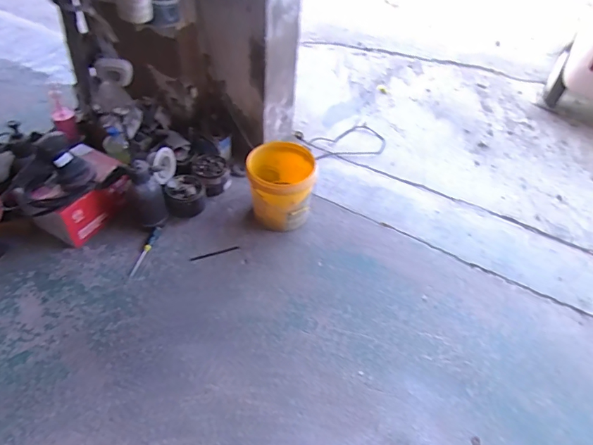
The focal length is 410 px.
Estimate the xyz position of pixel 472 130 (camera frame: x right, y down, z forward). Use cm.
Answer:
(102.8, -53.7, 239.8)

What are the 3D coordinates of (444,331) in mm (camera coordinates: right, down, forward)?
(495, 365, 1376)

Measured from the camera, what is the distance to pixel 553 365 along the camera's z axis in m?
1.316

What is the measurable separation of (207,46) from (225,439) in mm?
1390

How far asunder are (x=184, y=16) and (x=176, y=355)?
1.182 meters

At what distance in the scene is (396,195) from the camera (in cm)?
186.7

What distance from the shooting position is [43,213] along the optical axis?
1.406 m

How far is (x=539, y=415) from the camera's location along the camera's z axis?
3.952ft

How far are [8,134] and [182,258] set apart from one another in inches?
31.13

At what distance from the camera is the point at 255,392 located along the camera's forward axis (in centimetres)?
120.1

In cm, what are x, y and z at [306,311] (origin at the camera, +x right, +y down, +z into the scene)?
(3.2, 30.0, 138.0)

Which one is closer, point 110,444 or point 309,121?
point 110,444

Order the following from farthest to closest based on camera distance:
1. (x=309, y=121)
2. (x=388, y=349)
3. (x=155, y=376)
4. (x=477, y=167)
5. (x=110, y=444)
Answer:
(x=309, y=121), (x=477, y=167), (x=388, y=349), (x=155, y=376), (x=110, y=444)

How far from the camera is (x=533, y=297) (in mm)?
1494

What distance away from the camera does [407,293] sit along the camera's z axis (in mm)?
1453

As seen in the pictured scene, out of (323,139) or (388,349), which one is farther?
(323,139)

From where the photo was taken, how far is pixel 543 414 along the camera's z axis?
3.959ft

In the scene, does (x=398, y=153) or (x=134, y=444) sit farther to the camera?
(x=398, y=153)

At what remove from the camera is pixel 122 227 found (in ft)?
5.282

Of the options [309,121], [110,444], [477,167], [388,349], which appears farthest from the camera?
[309,121]

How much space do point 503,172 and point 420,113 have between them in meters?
0.656

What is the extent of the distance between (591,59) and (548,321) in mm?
1693

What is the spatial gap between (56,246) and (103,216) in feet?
0.628
